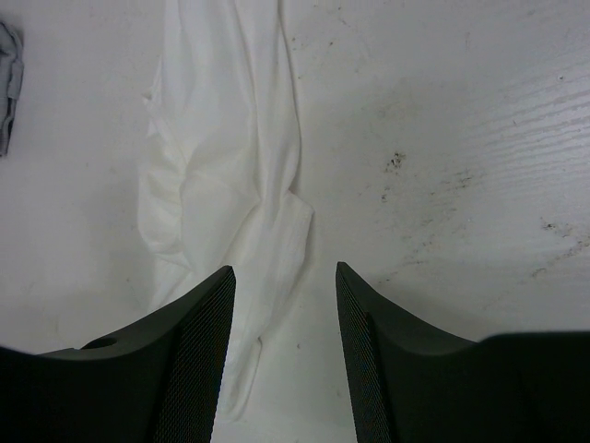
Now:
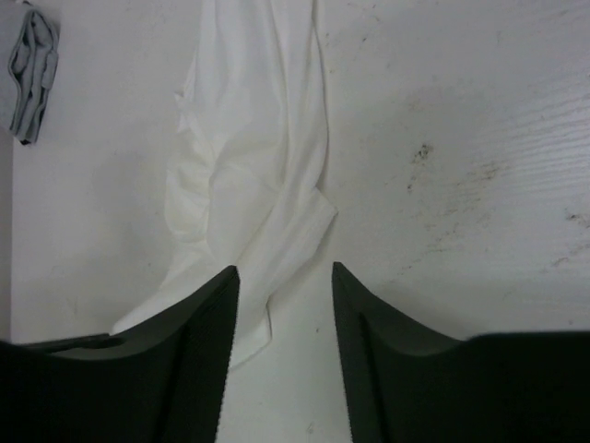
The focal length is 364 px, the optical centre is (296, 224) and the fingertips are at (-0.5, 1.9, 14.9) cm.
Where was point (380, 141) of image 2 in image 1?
[352, 149]
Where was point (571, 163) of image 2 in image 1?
[545, 170]
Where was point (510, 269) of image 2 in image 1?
[488, 280]
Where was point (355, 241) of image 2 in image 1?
[332, 253]
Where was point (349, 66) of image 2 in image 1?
[318, 70]
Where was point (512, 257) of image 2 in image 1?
[489, 269]
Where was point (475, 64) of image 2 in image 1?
[444, 67]
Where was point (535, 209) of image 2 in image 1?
[510, 219]
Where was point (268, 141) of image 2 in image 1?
[239, 145]
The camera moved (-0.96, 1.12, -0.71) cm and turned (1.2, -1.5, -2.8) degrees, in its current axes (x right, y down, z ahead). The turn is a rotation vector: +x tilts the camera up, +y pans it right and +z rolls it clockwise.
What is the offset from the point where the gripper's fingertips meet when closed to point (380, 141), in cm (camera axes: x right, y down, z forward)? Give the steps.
In image 1: (352, 149)
Lens distortion: small
With the camera's turn undone = (352, 149) rotated by (-1.2, 1.5, 2.8) degrees = (365, 160)
Shift in y = 160 - 141 = 19 px
Pixels from centre = 160 - 224 = -64 px
Depth = (focal length * move down - pixels from centre * move ahead) / shift = (364 * 1.12 - (-64) * (-0.71)) / 19 = (407.68 - 45.44) / 19 = 362.24 / 19 = 19.1 cm
Right of the camera = (x - centre x) * depth / focal length = (380 - 296) * 19.1 / 364 = 4.4 cm
Down from the camera = (y - centre y) * depth / focal length = (141 - 224) * 19.1 / 364 = -4.4 cm
Offset = (right, down, depth) - fingertips = (4.4, -4.4, 19.1) - (-0.5, 1.9, 14.9) = (4.9, -6.3, 4.2) cm
Between the fingers? no
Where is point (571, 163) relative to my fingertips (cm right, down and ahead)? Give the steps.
In image 1: (545, 170)
Lens distortion: small
With the camera's turn undone = (545, 170) rotated by (-1.2, 1.5, 2.8) degrees = (561, 189)
Shift in y = 189 - 163 = 26 px
Pixels from centre = 189 - 224 = -35 px
Depth = (focal length * move down - pixels from centre * move ahead) / shift = (364 * 1.12 - (-35) * (-0.71)) / 26 = (407.68 - 24.85) / 26 = 382.83 / 26 = 14.7 cm
Right of the camera ~ 11.3 cm
Down from the camera ~ -2.5 cm
Offset = (right, down, depth) - fingertips = (11.3, -2.5, 14.7) - (-0.5, 1.9, 14.9) = (11.8, -4.4, -0.2) cm
Between the fingers? no
